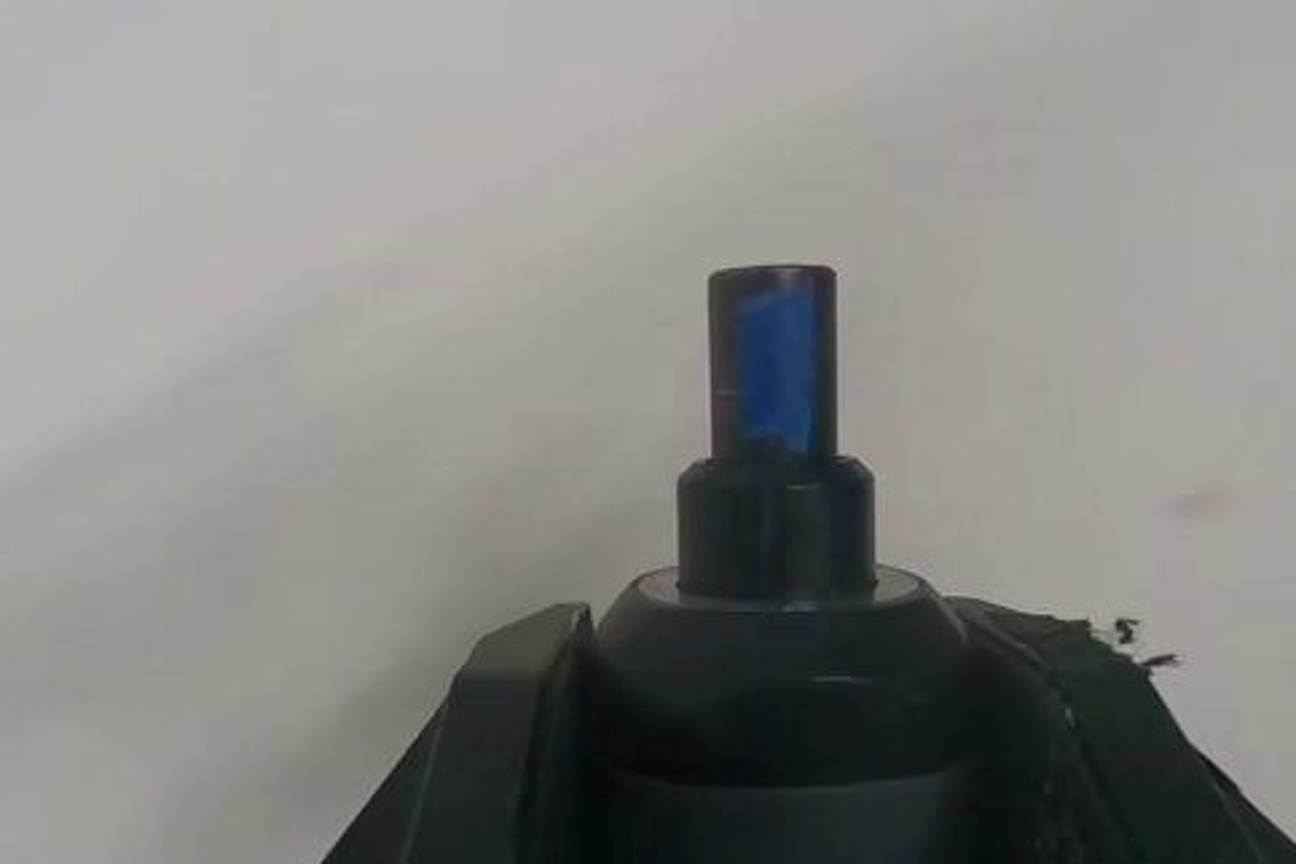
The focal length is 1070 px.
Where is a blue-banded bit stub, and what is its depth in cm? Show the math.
Position in the image: (771, 309)
Edge pixels: (772, 266), (772, 457)
Size in the image = 457 − 266 = 191 px
Physical size ≈ 1.4 cm
Distance = focal length × physical size / size in the image = 1070 × 1.4 / 191 = 7.8 cm
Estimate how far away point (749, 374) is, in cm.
8.0
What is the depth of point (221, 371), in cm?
16.5
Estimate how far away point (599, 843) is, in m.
0.085
